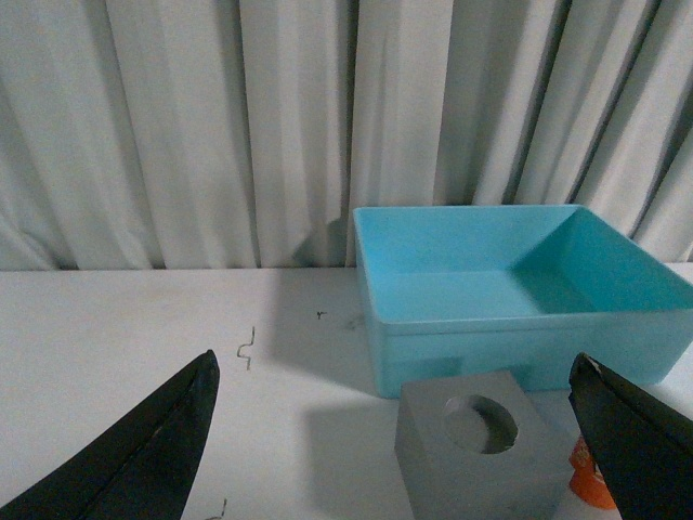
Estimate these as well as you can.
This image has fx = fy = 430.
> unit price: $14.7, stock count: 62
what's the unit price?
$14.7
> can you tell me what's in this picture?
a light blue open bin and a grey block with a round hole sit on a white table in front of pale curtains, with a small orange-red item partly hidden behind a dark gripper finger.
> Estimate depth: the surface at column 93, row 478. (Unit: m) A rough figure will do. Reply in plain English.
From the lens, the surface at column 93, row 478 is about 0.06 m away.
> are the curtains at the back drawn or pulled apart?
drawn across
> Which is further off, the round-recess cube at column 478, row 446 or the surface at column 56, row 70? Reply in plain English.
In this photo, of the round-recess cube at column 478, row 446 and the surface at column 56, row 70, the more distant one is the surface at column 56, row 70.
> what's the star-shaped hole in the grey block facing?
it's not star-shaped, the hole is round
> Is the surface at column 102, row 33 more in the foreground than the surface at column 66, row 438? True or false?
False
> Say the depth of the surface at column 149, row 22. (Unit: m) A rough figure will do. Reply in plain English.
Seen from the camera, the surface at column 149, row 22 lies at a depth of 0.43 m.
